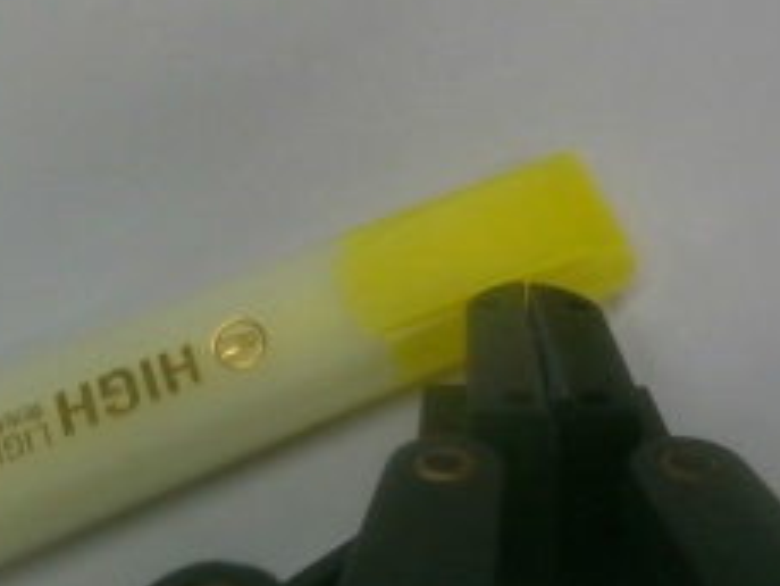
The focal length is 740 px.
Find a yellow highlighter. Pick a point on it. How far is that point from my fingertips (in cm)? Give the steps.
Where the fingertips would meet: at (521, 342), depth ~ 11.2 cm
Yellow highlighter: at (192, 400), depth ~ 9.9 cm
Ahead = object depth - fingertip depth = 9.9 - 11.2 = -1.3 cm
Right of the fingertips ~ -4.5 cm
Down from the fingertips ~ 0.7 cm
Total distance = sqrt(ahead**2 + right**2 + down**2) = sqrt((-1.3)**2 + (-4.5)**2 + 0.7**2) = 4.7 cm
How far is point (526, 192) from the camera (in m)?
0.117
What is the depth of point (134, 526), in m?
0.103
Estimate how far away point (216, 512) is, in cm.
10.4
